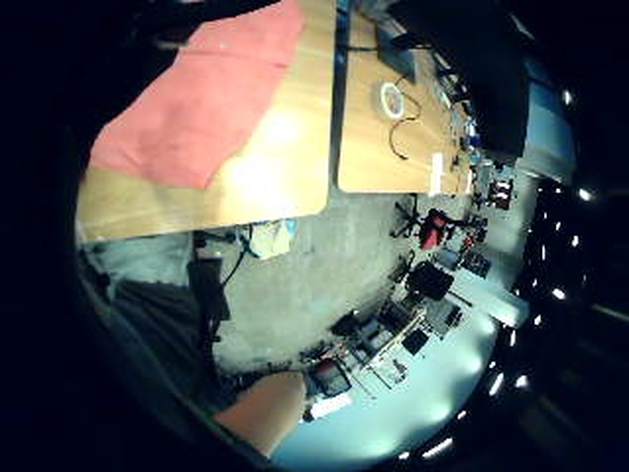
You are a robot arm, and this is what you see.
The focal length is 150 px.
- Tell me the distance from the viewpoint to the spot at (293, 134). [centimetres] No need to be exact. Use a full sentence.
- From the lens, the spot at (293, 134) is about 24cm away.
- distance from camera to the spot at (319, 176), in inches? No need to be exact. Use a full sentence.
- Measured from the camera, the spot at (319, 176) is 11in away.
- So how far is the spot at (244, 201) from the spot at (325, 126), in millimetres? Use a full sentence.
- Between the spot at (244, 201) and the spot at (325, 126), the distance is 204mm.
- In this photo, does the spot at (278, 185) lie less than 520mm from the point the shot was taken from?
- Yes
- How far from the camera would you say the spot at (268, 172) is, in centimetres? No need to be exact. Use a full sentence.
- From where the picture was taken, the spot at (268, 172) is about 24cm away.
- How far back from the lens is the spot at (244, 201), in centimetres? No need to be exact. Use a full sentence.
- In this image, the depth of the spot at (244, 201) is roughly 23cm.
